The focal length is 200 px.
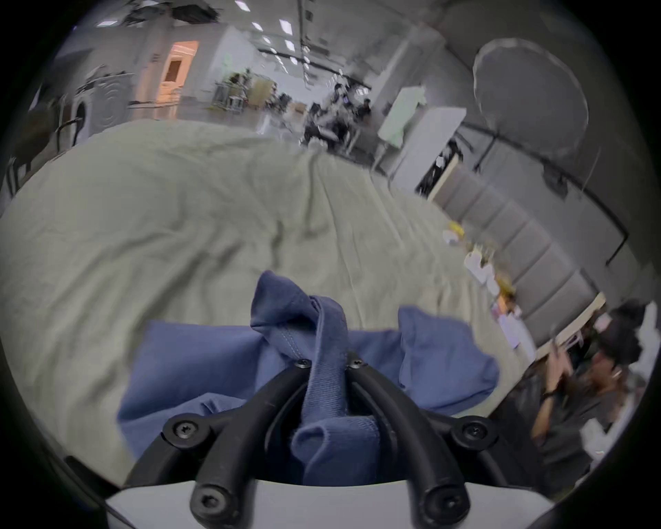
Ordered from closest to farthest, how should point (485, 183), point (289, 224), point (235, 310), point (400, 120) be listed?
point (235, 310) → point (289, 224) → point (485, 183) → point (400, 120)

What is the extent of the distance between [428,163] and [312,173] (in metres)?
2.592

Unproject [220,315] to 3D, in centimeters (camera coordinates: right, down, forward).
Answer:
(-10.8, 4.9, 16.8)

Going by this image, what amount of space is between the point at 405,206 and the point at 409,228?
22.4 cm

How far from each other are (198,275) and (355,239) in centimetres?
27.8

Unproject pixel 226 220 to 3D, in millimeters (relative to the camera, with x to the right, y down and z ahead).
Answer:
(-155, -66, 260)

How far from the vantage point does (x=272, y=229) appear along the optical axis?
0.291 metres

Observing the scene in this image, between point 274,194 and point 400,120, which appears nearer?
point 274,194

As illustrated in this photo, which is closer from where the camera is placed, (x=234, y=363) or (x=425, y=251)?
(x=234, y=363)

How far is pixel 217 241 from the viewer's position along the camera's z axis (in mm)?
228

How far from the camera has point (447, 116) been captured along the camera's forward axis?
201.2 cm

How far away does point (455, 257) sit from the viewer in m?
0.599

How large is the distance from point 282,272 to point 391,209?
50.6cm

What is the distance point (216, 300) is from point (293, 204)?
0.834ft

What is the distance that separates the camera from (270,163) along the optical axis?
1.609 ft

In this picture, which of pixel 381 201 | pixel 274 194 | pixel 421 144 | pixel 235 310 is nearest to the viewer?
pixel 235 310

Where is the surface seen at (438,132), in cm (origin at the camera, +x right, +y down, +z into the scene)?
(160.2, -198.6, 219.6)

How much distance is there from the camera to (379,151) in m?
3.753

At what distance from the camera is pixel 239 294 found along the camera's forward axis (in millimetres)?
194

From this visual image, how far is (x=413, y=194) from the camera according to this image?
1.043 metres

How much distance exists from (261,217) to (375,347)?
0.253 metres

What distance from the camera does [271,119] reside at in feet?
13.753

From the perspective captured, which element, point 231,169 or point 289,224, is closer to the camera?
point 289,224
